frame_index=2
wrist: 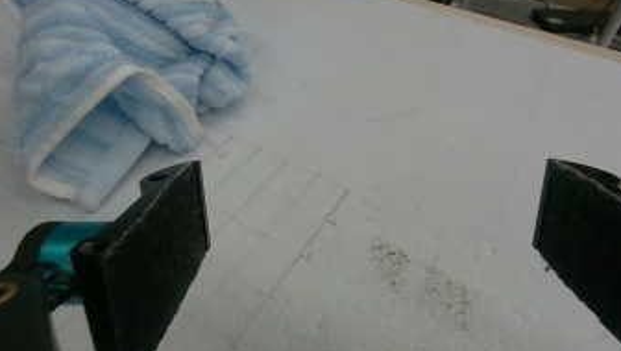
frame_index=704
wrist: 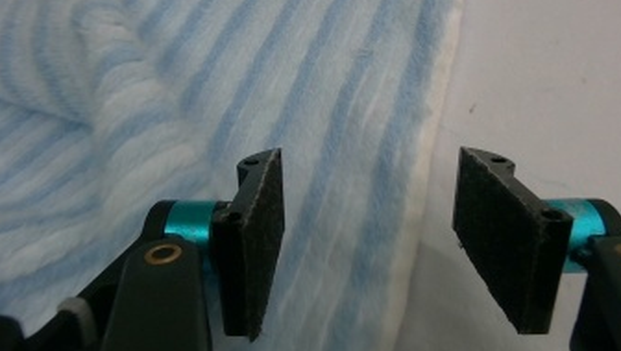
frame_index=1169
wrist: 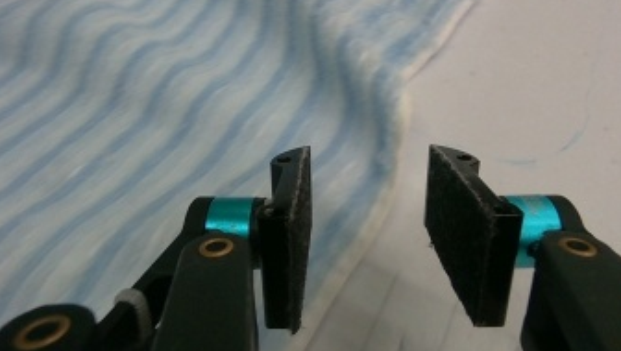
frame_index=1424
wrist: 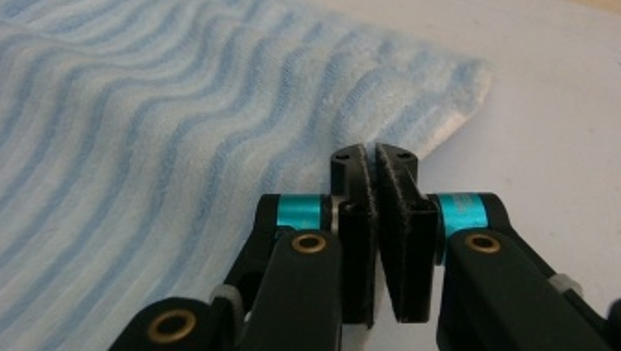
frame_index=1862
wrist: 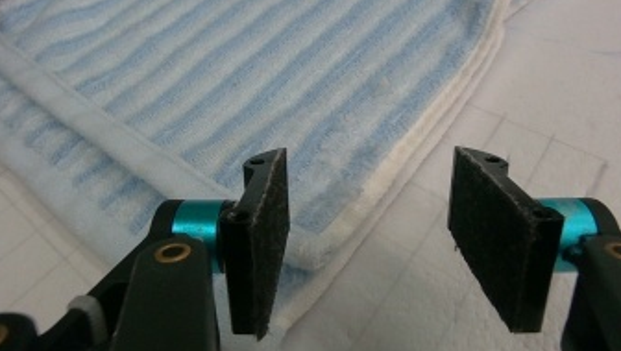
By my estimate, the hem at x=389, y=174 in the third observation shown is 0.15 m from the camera.
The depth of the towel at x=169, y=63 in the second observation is 0.16 m.
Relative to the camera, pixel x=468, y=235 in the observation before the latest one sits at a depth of 0.07 m.
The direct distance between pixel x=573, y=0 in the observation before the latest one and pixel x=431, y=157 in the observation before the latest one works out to 0.14 m.
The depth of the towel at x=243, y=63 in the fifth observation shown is 0.19 m.
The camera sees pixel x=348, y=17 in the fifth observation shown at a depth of 0.21 m.
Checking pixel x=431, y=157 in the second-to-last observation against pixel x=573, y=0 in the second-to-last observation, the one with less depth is pixel x=431, y=157 in the second-to-last observation.
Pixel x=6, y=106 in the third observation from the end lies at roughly 0.18 m from the camera.
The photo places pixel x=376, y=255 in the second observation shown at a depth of 0.11 m.
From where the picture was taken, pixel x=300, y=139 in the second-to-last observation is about 0.13 m away.
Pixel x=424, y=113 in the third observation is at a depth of 0.16 m.
